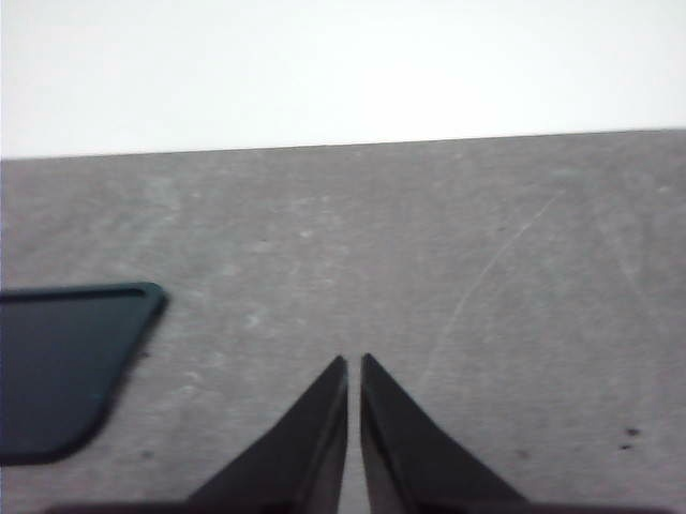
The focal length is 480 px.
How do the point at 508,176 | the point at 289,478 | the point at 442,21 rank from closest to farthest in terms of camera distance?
the point at 289,478, the point at 508,176, the point at 442,21

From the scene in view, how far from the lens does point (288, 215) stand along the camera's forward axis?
50.9 centimetres

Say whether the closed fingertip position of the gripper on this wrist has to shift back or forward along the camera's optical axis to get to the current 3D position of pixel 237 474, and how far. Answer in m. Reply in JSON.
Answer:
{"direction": "back", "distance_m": 0.051}

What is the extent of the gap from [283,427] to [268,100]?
2.147 feet

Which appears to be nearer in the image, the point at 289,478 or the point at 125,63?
the point at 289,478

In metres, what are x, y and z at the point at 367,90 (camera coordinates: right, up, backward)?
(0.022, 0.230, -0.674)

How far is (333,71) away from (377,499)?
64.1cm

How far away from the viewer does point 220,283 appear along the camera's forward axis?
1.319 ft

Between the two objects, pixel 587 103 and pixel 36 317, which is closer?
pixel 36 317

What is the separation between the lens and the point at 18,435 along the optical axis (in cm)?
26.8

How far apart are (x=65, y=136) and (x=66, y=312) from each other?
44.9 cm

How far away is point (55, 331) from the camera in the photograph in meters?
0.35

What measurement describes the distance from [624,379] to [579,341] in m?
0.04

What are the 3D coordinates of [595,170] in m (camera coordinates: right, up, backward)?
(0.291, 0.101, -0.579)

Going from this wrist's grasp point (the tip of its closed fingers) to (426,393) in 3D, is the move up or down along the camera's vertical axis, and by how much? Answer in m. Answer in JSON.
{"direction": "down", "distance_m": 0.053}

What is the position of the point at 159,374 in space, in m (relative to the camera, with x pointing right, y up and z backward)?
(-0.124, -0.077, -0.313)

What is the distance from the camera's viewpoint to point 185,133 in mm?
705

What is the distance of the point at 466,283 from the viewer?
0.39 metres

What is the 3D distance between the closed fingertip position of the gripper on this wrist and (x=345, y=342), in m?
0.21

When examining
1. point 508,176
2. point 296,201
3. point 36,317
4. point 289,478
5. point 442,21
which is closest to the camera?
point 289,478

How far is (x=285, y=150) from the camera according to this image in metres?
0.70

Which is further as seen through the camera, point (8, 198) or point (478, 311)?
point (8, 198)

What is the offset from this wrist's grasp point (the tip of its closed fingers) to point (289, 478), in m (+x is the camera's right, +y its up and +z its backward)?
(-0.010, -0.003, 0.052)

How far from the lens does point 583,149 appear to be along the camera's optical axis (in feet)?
2.12

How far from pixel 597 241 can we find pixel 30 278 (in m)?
0.50

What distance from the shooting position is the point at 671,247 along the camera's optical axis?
420 millimetres

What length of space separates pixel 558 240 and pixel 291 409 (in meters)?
0.40
